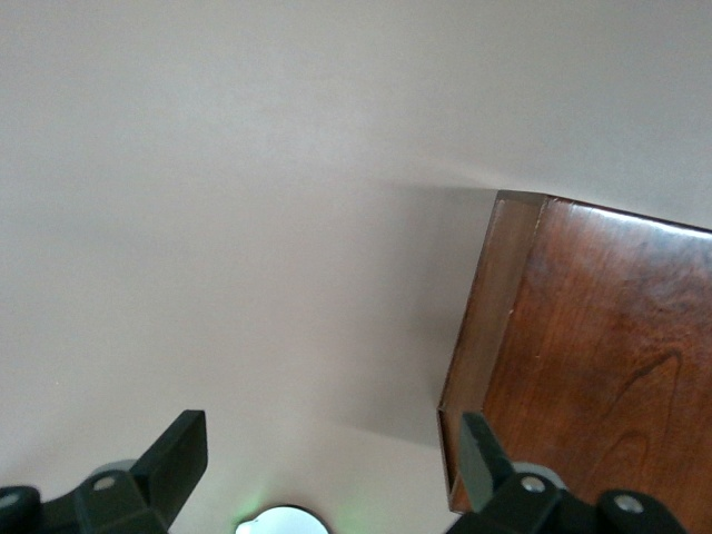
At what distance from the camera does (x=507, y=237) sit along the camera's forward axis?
48.7 centimetres

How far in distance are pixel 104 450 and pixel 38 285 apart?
11.88 inches

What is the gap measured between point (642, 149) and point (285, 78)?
0.49m

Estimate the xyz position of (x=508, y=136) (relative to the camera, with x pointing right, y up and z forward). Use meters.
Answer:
(0.200, 0.181, 0.575)

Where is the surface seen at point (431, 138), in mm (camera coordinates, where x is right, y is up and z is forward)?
(97, 181, 586)

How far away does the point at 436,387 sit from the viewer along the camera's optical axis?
2.148ft

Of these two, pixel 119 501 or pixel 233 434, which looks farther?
pixel 233 434

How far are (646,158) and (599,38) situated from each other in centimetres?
16.6

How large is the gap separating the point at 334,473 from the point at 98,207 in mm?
561

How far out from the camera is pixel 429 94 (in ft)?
1.89

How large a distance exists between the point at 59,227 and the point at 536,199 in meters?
0.69

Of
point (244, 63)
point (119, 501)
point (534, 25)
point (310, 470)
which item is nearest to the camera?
point (119, 501)

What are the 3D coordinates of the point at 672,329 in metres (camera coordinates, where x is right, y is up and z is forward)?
(0.291, -0.054, 0.397)

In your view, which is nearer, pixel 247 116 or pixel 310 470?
pixel 247 116

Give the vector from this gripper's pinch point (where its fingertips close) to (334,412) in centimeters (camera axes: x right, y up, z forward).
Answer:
(-3.0, -16.0, 51.7)

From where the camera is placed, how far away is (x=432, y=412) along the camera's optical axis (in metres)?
0.66

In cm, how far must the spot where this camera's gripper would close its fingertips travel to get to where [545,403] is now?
33.1

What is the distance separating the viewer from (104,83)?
24.28 inches

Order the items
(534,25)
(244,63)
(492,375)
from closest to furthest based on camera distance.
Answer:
(492,375) < (534,25) < (244,63)

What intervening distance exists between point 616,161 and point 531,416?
0.36 meters

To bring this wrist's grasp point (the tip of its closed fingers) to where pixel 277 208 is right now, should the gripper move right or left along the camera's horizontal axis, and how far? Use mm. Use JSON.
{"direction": "left", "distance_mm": 109}

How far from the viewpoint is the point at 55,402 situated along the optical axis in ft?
2.40

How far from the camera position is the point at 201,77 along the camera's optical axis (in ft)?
1.97

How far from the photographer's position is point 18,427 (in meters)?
0.75

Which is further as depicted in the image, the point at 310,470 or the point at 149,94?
the point at 310,470

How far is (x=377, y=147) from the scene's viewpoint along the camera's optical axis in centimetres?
59.6

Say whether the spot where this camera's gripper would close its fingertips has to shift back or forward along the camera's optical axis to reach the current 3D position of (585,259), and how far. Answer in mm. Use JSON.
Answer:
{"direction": "forward", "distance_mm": 228}
